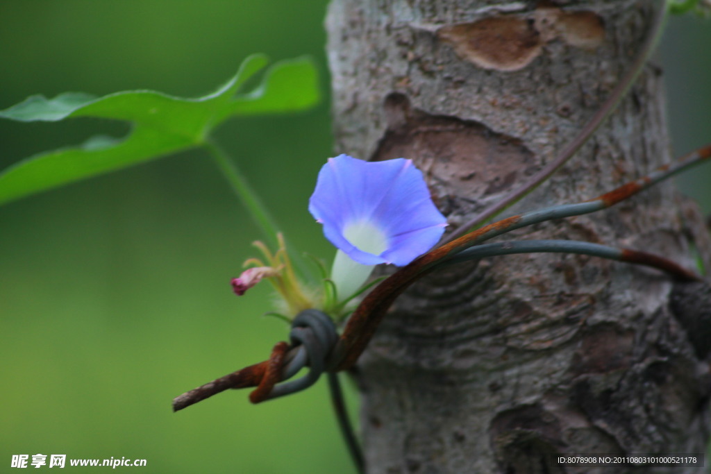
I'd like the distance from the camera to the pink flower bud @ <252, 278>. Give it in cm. 24.5cm
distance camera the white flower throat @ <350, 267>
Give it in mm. 250mm
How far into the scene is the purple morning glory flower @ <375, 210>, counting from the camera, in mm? 238mm
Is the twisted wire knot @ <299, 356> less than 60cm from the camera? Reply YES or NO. YES
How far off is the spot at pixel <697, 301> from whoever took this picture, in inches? 11.0in
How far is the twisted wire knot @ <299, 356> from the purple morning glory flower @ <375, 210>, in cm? 4.9cm
